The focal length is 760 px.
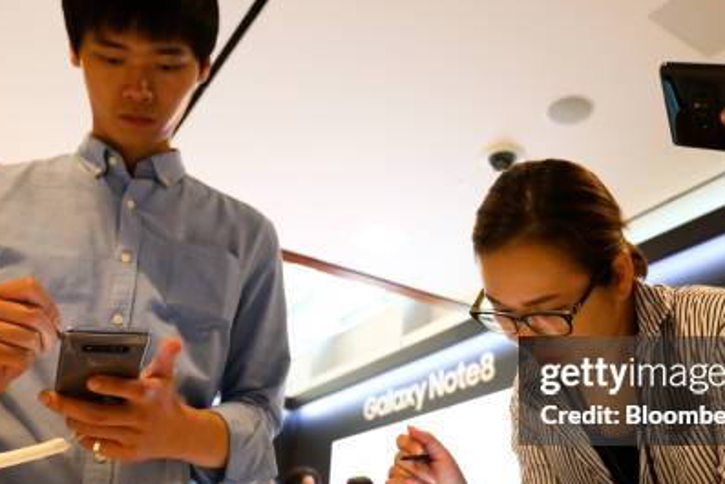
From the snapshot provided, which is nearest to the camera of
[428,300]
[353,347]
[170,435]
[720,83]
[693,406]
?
[720,83]

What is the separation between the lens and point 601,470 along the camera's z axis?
132cm

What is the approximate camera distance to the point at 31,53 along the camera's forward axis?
11.4 feet

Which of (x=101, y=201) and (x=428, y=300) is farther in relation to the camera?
(x=428, y=300)

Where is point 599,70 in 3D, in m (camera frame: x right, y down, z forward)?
(1.06, -0.76, 3.33)

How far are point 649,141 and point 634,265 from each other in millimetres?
2509

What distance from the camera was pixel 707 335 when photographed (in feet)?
4.15

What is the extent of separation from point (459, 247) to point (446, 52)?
6.24 ft

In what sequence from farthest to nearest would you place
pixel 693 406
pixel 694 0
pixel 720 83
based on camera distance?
1. pixel 694 0
2. pixel 693 406
3. pixel 720 83

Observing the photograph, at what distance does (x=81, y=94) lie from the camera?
12.2 feet

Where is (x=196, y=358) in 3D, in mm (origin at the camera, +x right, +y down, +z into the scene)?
(-273, 194, 1272)

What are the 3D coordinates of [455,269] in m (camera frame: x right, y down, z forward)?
(0.66, 0.19, 5.27)

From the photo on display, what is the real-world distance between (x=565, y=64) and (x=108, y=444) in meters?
2.81

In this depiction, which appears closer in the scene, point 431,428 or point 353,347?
point 431,428

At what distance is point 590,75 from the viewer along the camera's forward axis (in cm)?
337

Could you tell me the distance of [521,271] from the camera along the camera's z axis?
146 cm

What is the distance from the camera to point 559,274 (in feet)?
4.71

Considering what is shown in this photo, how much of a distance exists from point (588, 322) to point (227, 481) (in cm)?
74

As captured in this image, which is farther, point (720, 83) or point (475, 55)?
point (475, 55)

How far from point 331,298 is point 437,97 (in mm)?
4171

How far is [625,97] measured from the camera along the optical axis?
11.5ft

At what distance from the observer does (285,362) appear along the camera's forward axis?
1.39 m

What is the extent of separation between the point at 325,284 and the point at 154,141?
5.81 m
